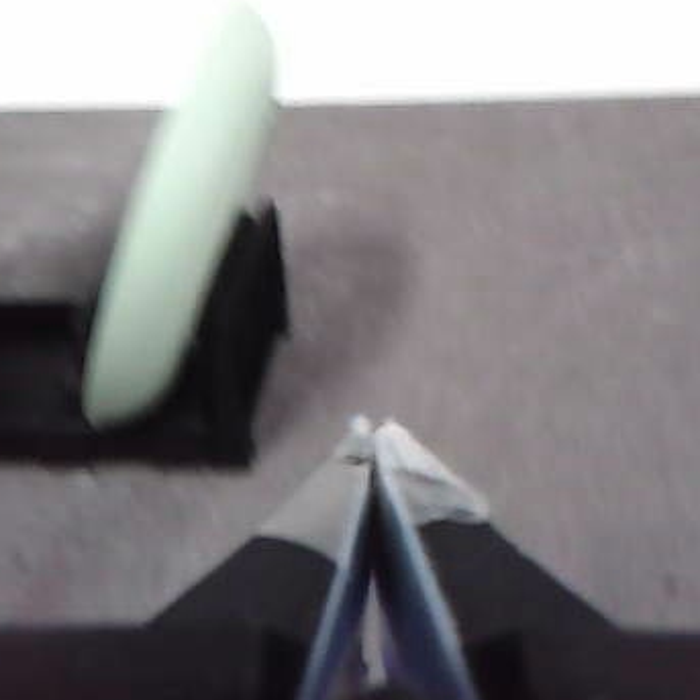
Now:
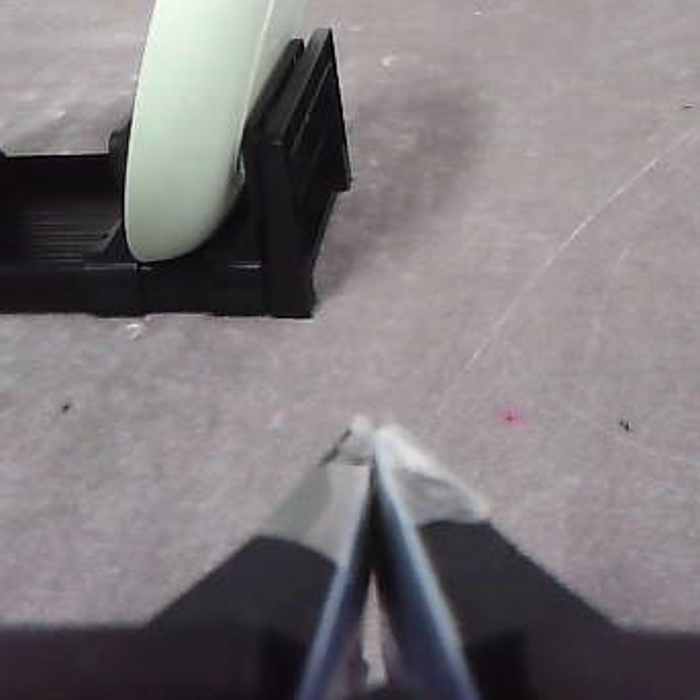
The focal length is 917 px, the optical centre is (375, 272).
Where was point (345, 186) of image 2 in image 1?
[285, 338]
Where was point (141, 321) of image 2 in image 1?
[91, 475]
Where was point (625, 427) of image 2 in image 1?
hidden
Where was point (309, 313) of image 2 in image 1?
[247, 466]
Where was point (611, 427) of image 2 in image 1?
hidden
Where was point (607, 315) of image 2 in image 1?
[513, 473]
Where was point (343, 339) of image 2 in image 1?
[278, 495]
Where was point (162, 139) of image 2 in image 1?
[119, 333]
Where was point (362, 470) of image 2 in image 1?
on the gripper
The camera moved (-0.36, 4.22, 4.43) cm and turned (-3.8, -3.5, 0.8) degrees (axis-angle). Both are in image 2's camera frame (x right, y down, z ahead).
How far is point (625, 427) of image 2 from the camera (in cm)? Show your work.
In image 1: hidden, so can't triangulate
Depth by eye ≈ 29.6 cm
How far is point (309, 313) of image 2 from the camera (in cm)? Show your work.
In image 1: (247, 466)
Lens distortion: small
Without the rotation = (247, 466) rotated by (3.8, 3.5, -0.8) degrees = (307, 404)
Parallax in y = 404 - 313 = 91 px
Pixels from centre = 404 - 272 = 132 px
Depth = (focal length × move down - pixels from centre × move ahead) / parallax = (917 × 4.22 - 132 × 4.43) / 91 = (3869.74 - 584.76) / 91 = 3284.98 / 91 = 36.1 cm
